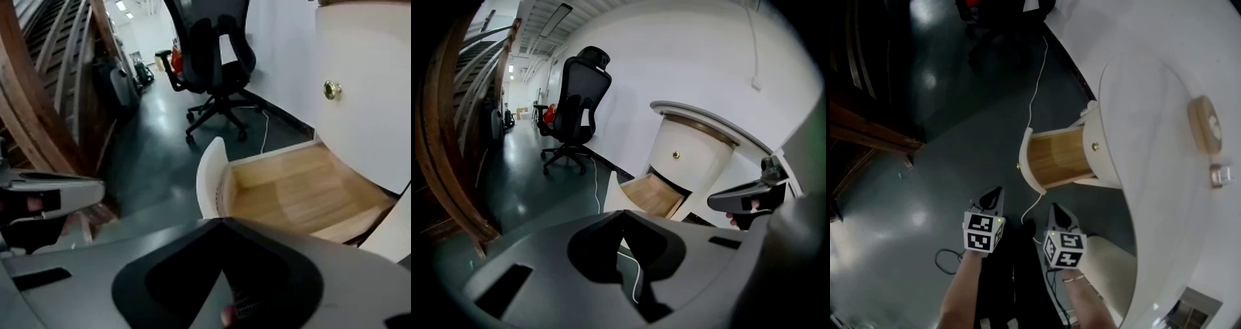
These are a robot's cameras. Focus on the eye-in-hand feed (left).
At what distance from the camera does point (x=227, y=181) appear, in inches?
15.0
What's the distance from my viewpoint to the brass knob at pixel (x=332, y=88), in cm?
17.7
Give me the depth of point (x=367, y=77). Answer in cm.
12.8
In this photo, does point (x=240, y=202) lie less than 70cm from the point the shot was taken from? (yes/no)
yes
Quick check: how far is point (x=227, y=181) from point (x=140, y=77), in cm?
372.3
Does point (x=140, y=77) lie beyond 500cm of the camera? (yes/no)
no
